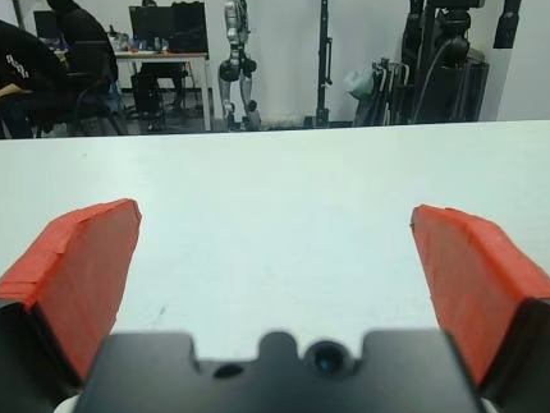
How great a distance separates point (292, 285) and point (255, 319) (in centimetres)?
4.4

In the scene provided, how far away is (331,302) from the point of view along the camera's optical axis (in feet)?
0.80

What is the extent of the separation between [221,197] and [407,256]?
0.680 ft

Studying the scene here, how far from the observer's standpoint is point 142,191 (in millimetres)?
438

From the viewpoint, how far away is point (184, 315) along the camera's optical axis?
23.0 cm

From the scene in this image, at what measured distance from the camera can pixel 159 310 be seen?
234 millimetres

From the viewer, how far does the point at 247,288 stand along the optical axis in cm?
25.6

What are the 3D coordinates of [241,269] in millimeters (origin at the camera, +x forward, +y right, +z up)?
(280, -25, -46)

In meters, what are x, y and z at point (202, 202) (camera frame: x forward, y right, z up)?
(0.403, -0.075, 0.003)

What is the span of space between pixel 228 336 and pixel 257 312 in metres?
0.03

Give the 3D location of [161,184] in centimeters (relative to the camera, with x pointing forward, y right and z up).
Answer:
(45.9, -13.3, 2.5)

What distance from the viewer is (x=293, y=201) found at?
1.338 feet

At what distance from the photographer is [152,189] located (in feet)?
1.44

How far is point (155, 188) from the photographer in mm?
443

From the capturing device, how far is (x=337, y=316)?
0.752 ft
